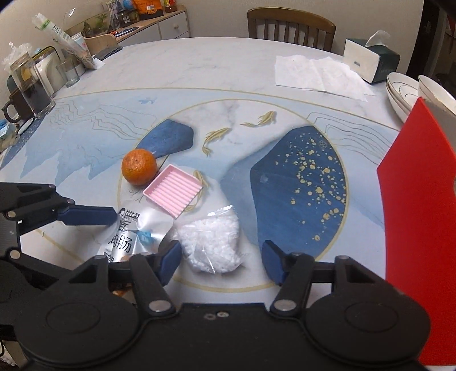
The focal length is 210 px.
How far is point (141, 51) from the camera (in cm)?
48.6
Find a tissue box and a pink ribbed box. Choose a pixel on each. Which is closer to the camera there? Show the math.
Tissue box: pixel (372, 62), depth ≈ 27.7 cm
Pink ribbed box: pixel (173, 189), depth ≈ 20.5 cm
Comparison: 20.5 < 27.7
Answer: pink ribbed box
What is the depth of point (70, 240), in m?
0.184
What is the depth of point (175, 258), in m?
0.130
